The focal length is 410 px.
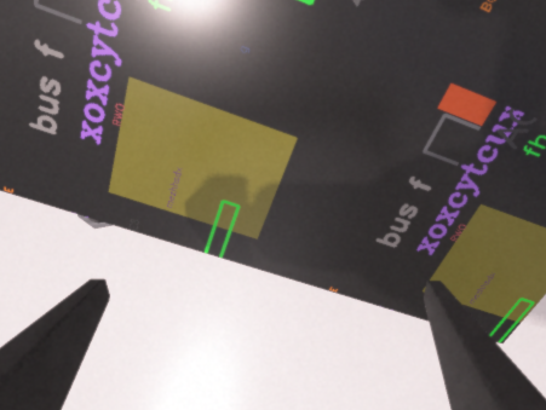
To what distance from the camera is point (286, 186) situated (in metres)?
0.156

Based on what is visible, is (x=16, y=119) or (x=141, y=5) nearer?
(x=141, y=5)

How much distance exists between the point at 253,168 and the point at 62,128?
0.070 meters

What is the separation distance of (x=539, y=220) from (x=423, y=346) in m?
0.112

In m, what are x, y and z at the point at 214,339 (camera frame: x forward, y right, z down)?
(0.245, -0.033, 0.077)

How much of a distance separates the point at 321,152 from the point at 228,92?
0.039m

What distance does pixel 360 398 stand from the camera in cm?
26.3

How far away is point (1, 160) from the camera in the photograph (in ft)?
0.533

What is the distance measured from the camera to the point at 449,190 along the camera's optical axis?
0.150 meters

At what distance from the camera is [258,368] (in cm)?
25.5

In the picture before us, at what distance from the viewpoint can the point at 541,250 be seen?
0.525 ft

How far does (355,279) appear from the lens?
0.177m

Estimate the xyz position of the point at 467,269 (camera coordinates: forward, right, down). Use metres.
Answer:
(0.168, 0.083, 0.027)

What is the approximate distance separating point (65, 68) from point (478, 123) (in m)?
0.143

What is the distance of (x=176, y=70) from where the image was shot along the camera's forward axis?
138 mm
